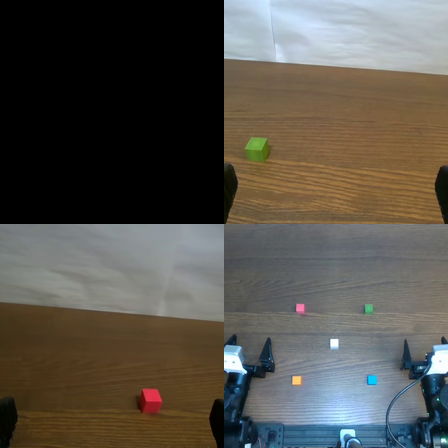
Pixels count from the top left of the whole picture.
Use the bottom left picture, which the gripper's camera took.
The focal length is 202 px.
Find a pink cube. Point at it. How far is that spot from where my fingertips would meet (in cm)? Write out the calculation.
Where the fingertips would meet: pixel (111, 411), depth ≈ 9.6 cm
Pink cube: pixel (150, 400), depth ≈ 31.0 cm
Forward = object depth - fingertip depth = 31.0 - 9.6 = 21.4 cm
Right of the fingertips ≈ 6.2 cm
Down from the fingertips ≈ 6.3 cm
Total distance = √(forward² + right² + down²) = √(21.4² + 6.2² + 6.3²) = 23.2 cm
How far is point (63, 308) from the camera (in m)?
0.635
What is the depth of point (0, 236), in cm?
52.3
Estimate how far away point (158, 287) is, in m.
0.642
